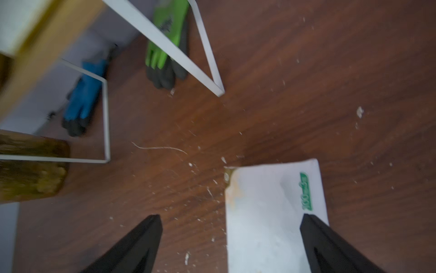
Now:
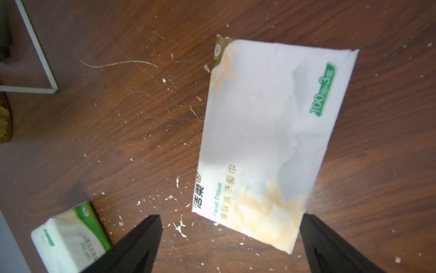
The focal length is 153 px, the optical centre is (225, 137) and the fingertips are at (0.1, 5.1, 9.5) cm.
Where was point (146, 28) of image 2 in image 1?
[184, 128]
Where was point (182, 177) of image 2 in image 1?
[191, 253]
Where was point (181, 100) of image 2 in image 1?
[201, 181]
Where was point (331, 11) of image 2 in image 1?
[313, 132]
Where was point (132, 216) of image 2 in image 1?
out of view
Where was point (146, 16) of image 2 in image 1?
[186, 120]
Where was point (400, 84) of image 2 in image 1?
[377, 192]
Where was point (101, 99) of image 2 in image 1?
[139, 172]
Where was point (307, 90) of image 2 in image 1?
[294, 193]
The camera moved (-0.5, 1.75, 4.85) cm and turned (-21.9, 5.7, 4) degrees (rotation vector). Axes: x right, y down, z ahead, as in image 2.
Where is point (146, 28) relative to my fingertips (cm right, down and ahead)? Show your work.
Same point in image 1: (184, 128)
Lens distortion: small, but non-square pixels can throw off triangulation
Estimated depth ~ 18.5 cm
Right of the camera ~ -9.7 cm
Down from the camera ~ -12.3 cm
Offset = (right, down, depth) - fingertips = (-9.7, -12.3, 18.5) - (0.1, 5.1, 9.5) = (-9.8, -17.4, 9.0) cm
Is that point where the fingertips would close? no
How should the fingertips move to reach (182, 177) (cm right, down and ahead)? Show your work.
Same point in image 1: (191, 253)
Lens distortion: small
Without the rotation = (191, 253) rotated by (21.9, -5.7, -4) degrees = (187, 182)
Shift in x = 187 - 182 = 5 px, too small to triangulate
Estimated depth ~ 20.1 cm
Right of the camera ~ -5.7 cm
Down from the camera ~ 4.9 cm
Offset = (right, down, depth) - fingertips = (-5.7, 4.9, 20.1) - (0.1, 5.1, 9.5) = (-5.8, -0.2, 10.6) cm
Is that point where the fingertips would close? no
